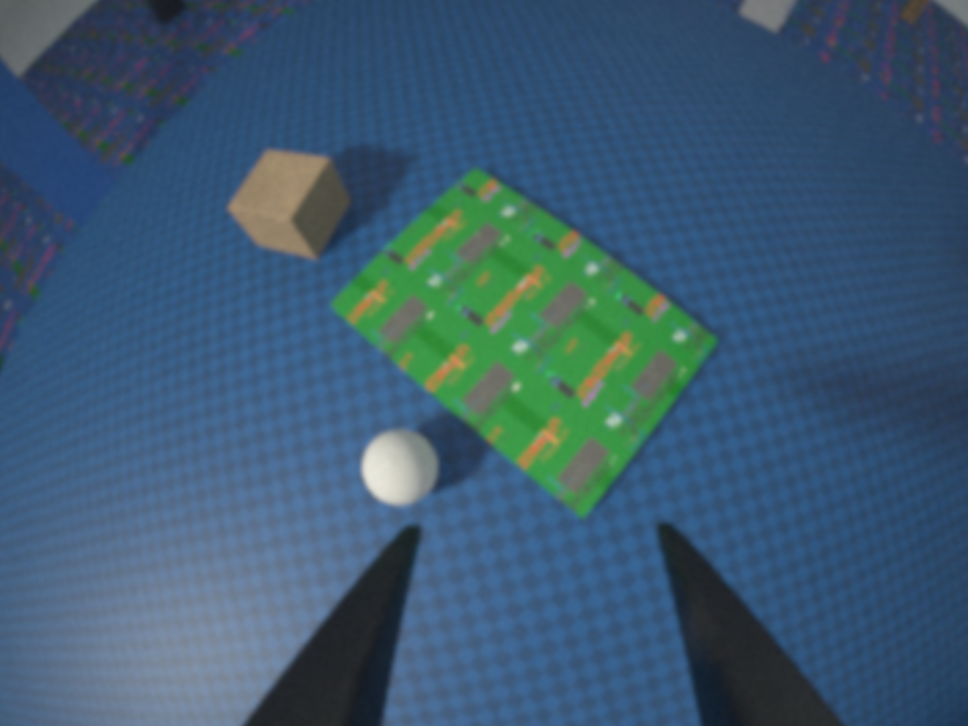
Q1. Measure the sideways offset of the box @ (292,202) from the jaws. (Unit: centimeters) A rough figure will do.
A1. Left by 17 centimeters.

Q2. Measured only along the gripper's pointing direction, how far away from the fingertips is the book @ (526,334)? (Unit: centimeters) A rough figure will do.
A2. 21 centimeters.

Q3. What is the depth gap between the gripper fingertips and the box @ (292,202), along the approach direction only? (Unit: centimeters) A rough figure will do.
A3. 22 centimeters.

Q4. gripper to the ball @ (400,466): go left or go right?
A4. Left.

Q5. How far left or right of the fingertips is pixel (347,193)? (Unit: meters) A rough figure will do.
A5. Left by 0.16 meters.

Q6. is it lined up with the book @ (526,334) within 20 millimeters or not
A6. Yep.

